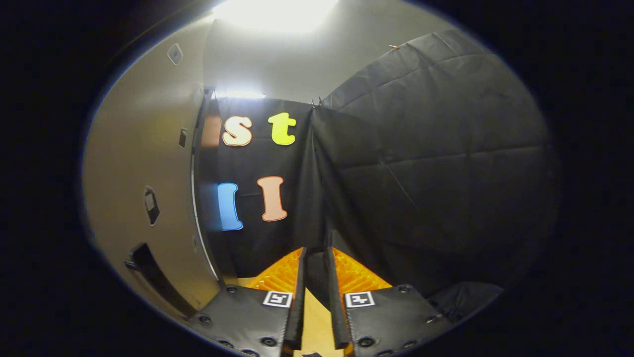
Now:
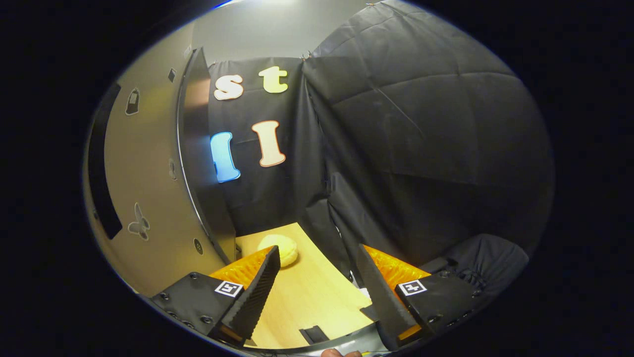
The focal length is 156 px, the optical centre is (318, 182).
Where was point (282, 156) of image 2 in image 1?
[284, 213]
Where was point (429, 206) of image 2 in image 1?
[416, 268]
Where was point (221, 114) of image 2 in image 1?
[228, 161]
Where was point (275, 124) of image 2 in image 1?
[280, 180]
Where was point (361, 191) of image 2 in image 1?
[356, 250]
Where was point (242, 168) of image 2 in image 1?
[245, 221]
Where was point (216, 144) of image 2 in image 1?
[222, 193]
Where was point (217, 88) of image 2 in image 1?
[226, 130]
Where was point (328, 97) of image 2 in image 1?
[335, 160]
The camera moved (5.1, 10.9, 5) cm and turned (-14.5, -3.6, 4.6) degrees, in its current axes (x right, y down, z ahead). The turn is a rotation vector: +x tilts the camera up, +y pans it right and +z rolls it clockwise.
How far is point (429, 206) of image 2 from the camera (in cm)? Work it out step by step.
Match in image 1: (416, 268)
Lens distortion: too large to triangulate
Estimated depth: about 32.6 cm
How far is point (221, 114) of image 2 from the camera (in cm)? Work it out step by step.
Match in image 1: (228, 161)
Lens distortion: too large to triangulate
Estimated depth: about 48.2 cm
